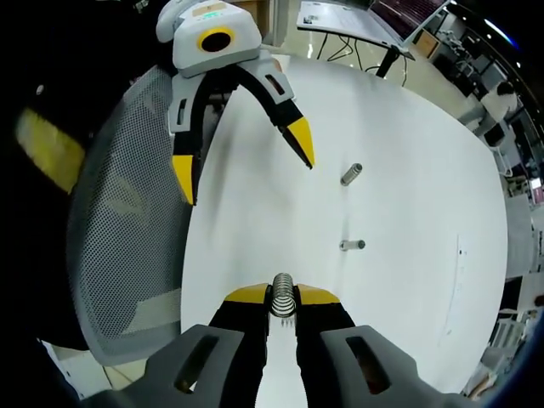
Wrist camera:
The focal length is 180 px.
Find the depth of the point at (x=411, y=269). 25.0cm
The point at (x=150, y=194) and the point at (x=175, y=297): which one is nearer to the camera? the point at (x=150, y=194)
What's the distance from my viewpoint to the point at (x=299, y=269)? 24.9cm
From the point at (x=150, y=194), how far is the point at (x=411, y=269)? 45.6cm
How much distance separates the camera from the point at (x=154, y=226)? 22.6cm
